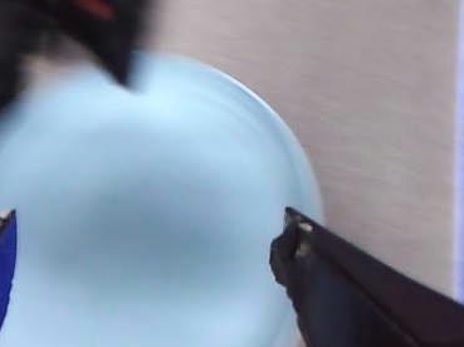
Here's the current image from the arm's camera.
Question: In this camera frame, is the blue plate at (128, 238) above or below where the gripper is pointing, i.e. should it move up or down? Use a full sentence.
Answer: To face the blue plate at (128, 238) head-on, the arm should shift in its camera frame down.

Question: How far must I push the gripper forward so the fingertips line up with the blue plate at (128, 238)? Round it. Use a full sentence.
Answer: Only counting the approach direction, the blue plate at (128, 238) is forward of the fingertip plane by 17 cm.

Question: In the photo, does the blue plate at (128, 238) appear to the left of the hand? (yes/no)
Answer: Yes.

